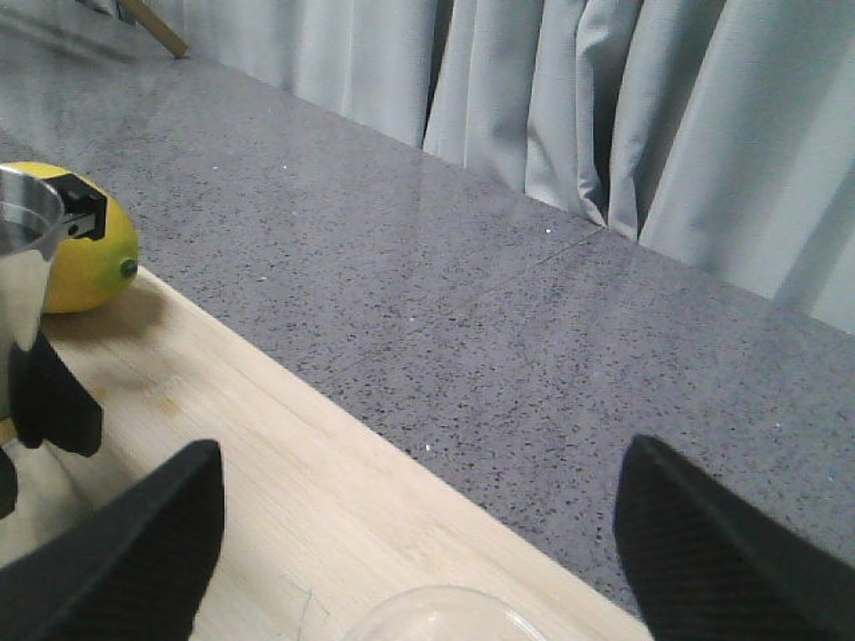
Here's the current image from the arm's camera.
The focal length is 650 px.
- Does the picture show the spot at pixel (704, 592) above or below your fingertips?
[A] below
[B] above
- [A]
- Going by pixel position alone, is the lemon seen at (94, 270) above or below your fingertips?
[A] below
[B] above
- [B]
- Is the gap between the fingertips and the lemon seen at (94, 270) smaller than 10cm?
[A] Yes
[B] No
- [B]
